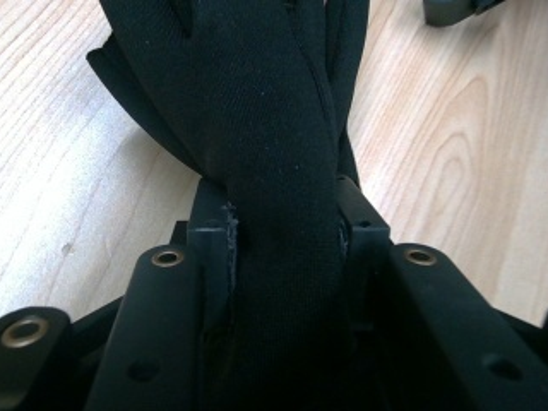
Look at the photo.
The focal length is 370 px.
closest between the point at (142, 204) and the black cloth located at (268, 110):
the black cloth located at (268, 110)
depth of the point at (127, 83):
113mm
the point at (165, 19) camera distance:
90mm
